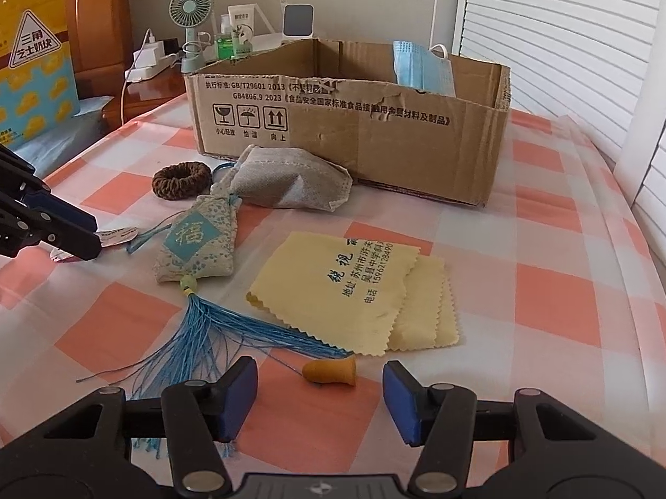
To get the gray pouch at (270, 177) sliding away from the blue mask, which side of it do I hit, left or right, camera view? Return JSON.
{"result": "right"}
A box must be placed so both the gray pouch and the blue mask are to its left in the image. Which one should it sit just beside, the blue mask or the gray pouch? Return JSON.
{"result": "the blue mask"}
